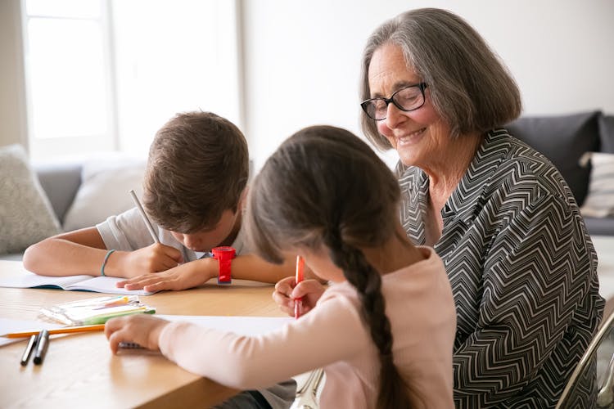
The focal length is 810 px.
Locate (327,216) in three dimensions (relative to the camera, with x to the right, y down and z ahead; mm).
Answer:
(26, 15, 1037)

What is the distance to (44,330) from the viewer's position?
1.24 metres

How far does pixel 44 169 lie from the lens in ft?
14.0

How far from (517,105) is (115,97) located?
14.5 ft

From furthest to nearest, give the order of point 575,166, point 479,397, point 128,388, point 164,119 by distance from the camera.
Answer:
1. point 164,119
2. point 575,166
3. point 479,397
4. point 128,388

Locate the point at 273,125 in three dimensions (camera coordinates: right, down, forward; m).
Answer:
(-0.24, -0.58, 5.99)

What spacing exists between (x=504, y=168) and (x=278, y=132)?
14.7 ft

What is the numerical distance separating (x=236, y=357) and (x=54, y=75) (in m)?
4.54

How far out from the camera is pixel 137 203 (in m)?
1.72

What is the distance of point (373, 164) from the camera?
1.09m

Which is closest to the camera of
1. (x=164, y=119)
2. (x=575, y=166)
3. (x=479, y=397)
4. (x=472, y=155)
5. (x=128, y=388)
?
(x=128, y=388)

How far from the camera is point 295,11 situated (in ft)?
19.1

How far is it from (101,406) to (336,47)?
4954mm

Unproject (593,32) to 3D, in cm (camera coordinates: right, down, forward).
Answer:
(171, -103, 484)

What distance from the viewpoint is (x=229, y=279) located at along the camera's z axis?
1.67 meters

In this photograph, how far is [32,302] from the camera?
1523 millimetres

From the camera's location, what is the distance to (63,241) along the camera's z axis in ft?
5.90

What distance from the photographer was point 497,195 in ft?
5.08

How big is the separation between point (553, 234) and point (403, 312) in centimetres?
51

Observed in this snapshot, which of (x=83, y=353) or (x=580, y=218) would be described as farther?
(x=580, y=218)

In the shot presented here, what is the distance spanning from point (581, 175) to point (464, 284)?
3223 mm

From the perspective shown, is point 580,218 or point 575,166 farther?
point 575,166

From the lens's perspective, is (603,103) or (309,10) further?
(309,10)
